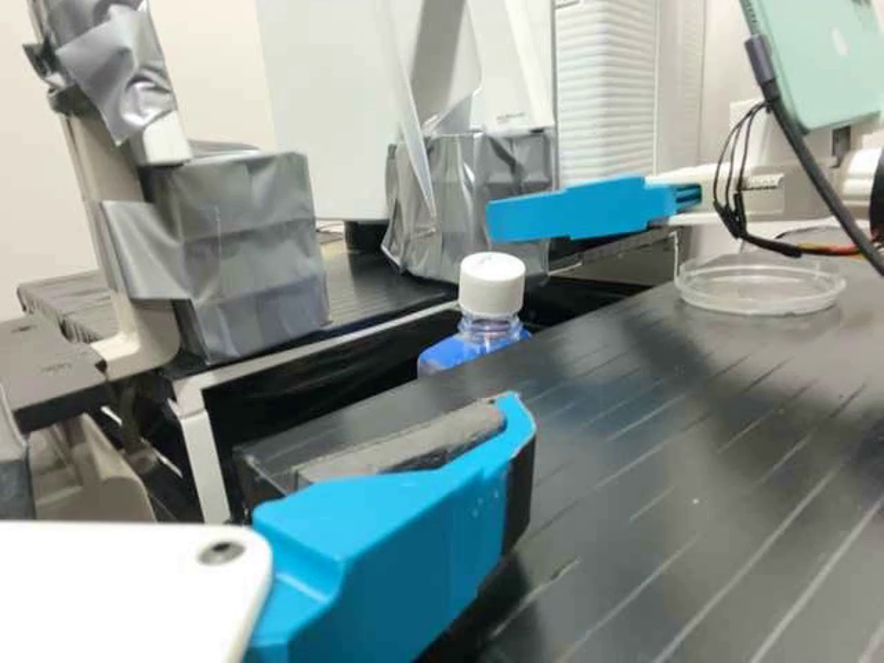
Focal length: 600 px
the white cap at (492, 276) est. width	3.8 centimetres
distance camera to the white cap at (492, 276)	34.3 centimetres
